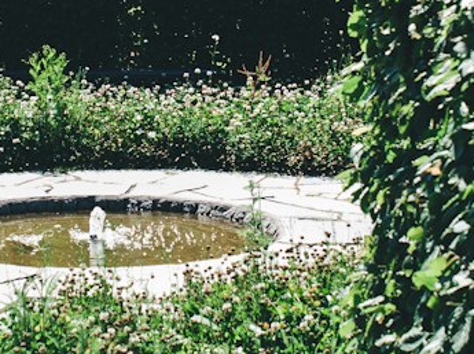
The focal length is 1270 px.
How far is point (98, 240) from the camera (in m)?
7.473
